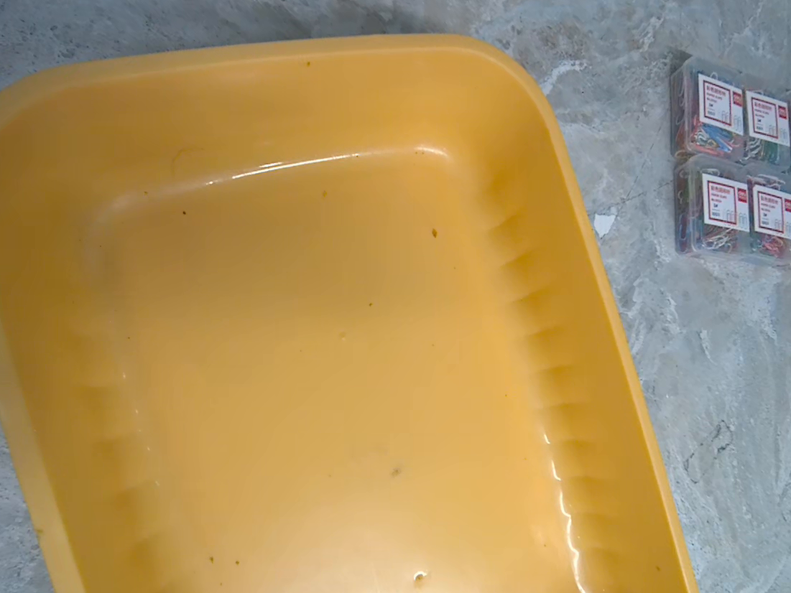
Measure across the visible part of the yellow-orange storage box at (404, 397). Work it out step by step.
Real size: about 25.2 cm
Edge pixels: (29, 511), (623, 331)
Size in pixels = sqrt((623 - 29)^2 + (511 - 331)^2) = 621 px
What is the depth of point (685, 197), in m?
0.359
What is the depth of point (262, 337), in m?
0.252
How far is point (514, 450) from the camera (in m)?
0.297
